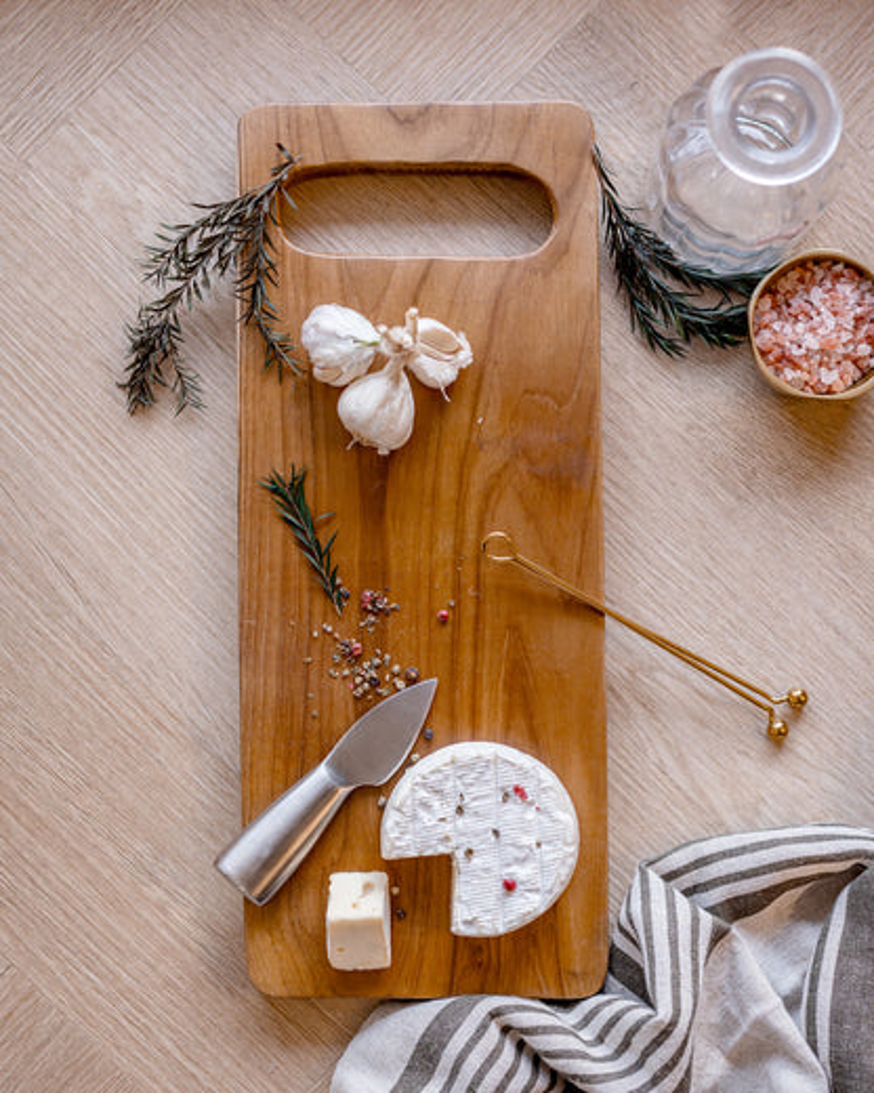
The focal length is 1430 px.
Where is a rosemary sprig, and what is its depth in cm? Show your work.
Position in the image: (196, 278)
Endpoints: (133, 413), (290, 154)
Size in the image = √((290 - 133)² + (413 - 154)²) = 303 px
Actual size ≈ 15.8 cm
Distance from the camera = focal length · actual size / size in the image = 1430 · 15.8 / 303 = 74.6 cm
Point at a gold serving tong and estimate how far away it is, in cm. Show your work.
Position in the image: (700, 663)
Endpoints: (486, 541), (797, 709)
Size in the image = √((797 - 486)² + (709 - 541)²) = 353 px
Actual size ≈ 18.4 cm
Distance from the camera = focal length · actual size / size in the image = 1430 · 18.4 / 353 = 74.5 cm
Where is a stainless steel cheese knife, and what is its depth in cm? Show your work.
Position in the image: (324, 793)
Endpoints: (234, 883), (435, 679)
Size in the image = √((435 - 234)² + (883 - 679)²) = 286 px
Actual size ≈ 14.6 cm
Distance from the camera = focal length · actual size / size in the image = 1430 · 14.6 / 286 = 73.0 cm
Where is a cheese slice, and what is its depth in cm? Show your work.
Position in the image: (486, 833)
Endpoints: (417, 764), (555, 898)
Size in the image = √((555 - 417)² + (898 - 764)²) = 192 px
Actual size ≈ 9.8 cm
Distance from the camera = focal length · actual size / size in the image = 1430 · 9.8 / 192 = 73.0 cm
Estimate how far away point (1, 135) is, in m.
0.768
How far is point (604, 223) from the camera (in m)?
0.761
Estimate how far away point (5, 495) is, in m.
0.768
